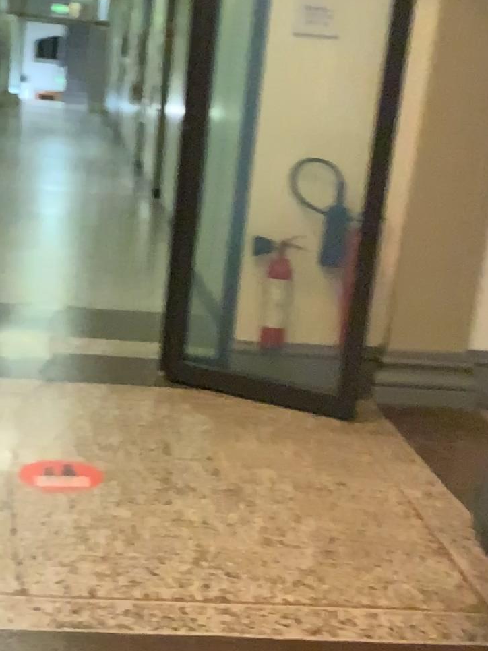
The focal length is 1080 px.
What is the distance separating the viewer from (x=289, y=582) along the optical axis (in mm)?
3112

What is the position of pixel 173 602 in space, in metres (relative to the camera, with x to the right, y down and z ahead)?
(-0.19, 0.76, 2.92)

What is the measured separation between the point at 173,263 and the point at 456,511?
1.83 m

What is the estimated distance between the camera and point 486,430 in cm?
453

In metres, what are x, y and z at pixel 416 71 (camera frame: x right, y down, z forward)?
(0.75, -1.10, 4.78)

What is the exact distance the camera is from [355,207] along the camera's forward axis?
4.92 metres

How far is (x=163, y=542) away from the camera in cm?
328

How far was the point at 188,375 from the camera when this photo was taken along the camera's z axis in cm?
494

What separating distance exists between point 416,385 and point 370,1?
5.60 feet

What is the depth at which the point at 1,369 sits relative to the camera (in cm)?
471

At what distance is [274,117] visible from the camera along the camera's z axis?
15.9ft

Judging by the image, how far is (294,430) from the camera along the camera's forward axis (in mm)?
4437

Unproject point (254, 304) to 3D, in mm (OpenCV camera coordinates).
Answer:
(47, -97, 4983)

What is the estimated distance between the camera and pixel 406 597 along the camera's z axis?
309 centimetres
